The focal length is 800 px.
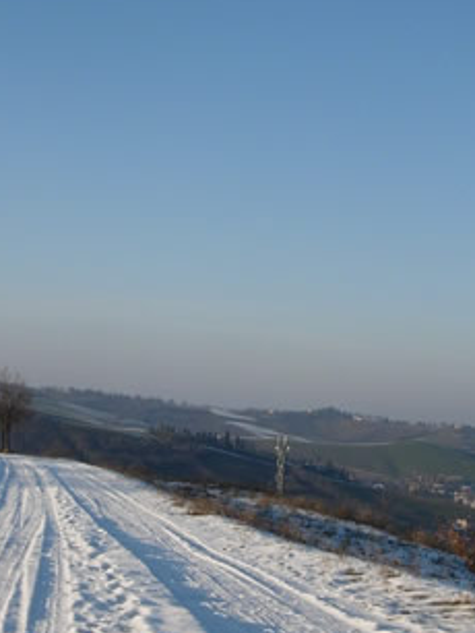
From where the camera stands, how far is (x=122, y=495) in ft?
87.8

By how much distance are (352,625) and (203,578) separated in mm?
3095

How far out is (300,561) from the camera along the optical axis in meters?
13.8

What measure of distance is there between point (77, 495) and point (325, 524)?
8.14 m

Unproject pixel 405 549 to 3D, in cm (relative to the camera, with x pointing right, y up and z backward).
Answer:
(476, -671, -2301)

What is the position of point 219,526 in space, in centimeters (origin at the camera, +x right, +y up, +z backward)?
(-44, -505, -1880)

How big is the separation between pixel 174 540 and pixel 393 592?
5.50m

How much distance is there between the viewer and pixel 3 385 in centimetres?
6580

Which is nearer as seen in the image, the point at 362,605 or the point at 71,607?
the point at 71,607

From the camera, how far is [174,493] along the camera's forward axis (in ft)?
104

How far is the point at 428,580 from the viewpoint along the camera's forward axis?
12808mm

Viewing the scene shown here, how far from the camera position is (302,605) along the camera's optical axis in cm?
974

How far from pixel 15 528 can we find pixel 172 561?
433cm

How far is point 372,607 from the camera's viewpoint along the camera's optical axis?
32.7 feet

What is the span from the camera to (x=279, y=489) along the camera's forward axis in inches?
1786

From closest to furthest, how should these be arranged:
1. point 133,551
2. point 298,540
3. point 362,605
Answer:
point 362,605 < point 133,551 < point 298,540

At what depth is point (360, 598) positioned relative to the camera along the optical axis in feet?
34.6

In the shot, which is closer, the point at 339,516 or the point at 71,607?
the point at 71,607

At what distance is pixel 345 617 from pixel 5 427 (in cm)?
5940

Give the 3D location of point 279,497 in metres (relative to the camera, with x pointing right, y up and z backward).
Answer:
(1.80, -7.98, -34.69)

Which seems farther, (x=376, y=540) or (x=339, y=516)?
(x=339, y=516)

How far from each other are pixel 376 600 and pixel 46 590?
4.29m

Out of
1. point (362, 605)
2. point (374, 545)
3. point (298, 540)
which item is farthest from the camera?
point (374, 545)
